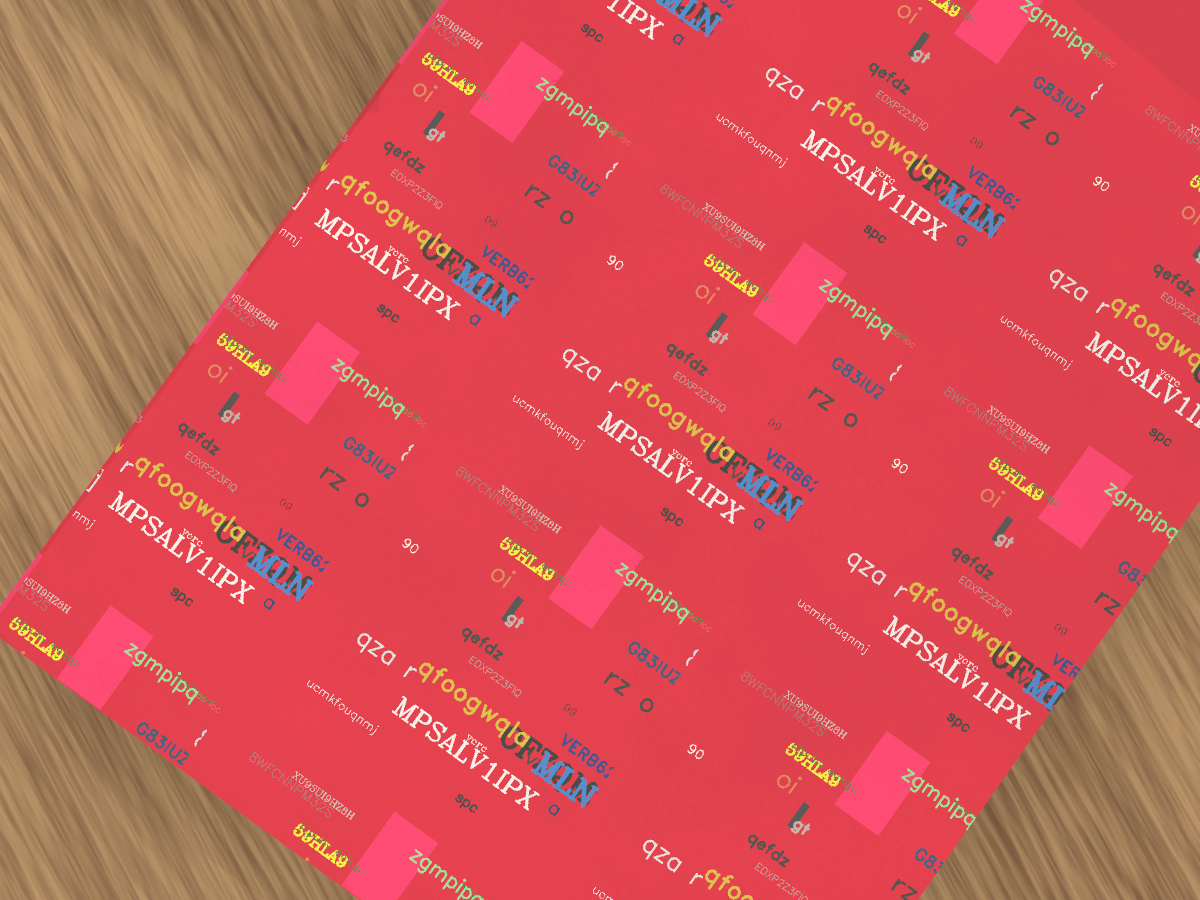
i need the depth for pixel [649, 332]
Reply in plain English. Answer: Pixel [649, 332] sits about 0.513 metres away.
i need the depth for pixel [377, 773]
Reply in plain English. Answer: It's about 0.508 metres away.
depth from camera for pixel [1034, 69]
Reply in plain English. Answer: 0.516 metres.
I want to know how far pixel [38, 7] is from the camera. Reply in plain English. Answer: Estimated at 0.539 metres.
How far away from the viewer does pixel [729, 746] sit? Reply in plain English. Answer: Somewhere near 0.509 metres.
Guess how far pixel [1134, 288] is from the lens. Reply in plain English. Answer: Maybe 0.514 metres.
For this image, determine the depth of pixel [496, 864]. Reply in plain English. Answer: Approximately 0.507 metres.
